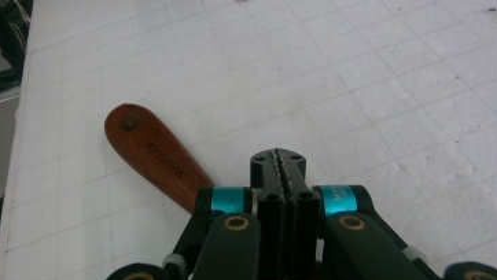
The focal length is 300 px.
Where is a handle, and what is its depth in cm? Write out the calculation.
Position in the image: (153, 155)
Opposite edges: (140, 174), (176, 138)
Span in the image = √((176 − 140)² + (174 − 138)²) = 51 px
Actual span ≈ 2.1 cm
Depth = focal length × actual span ÷ span in the image = 300 × 2.1 ÷ 51 = 12.4 cm
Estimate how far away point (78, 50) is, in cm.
19.2
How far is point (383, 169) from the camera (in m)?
0.117
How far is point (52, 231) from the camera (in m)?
0.127
